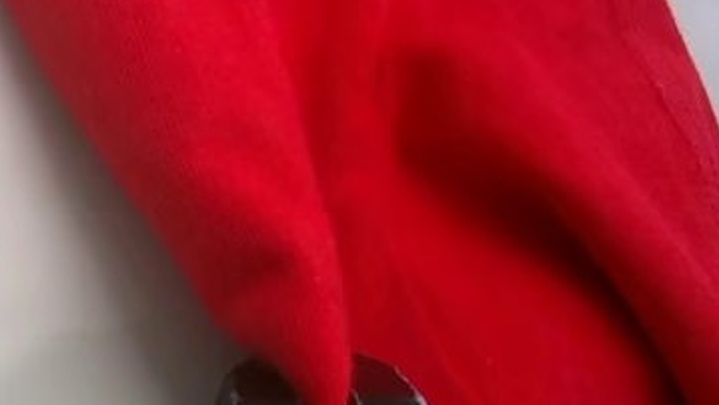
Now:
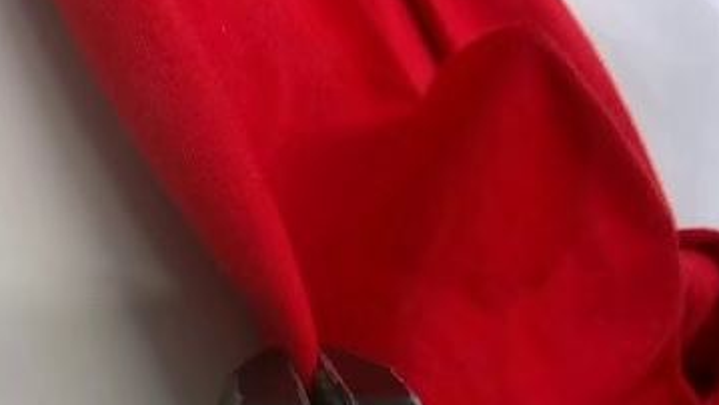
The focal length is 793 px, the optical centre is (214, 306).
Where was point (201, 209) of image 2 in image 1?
moved
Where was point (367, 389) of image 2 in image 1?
on the gripper
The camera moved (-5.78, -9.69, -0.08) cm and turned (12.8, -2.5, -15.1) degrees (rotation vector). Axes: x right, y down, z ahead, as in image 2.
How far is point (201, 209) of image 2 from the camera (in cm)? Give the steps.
Same point in image 1: it moved, so can't triangulate
Estimated depth ≈ 9.4 cm
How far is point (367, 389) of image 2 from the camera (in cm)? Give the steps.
Same point in image 1: it moves with the camera, so can't triangulate
Estimated depth ≈ 7.7 cm
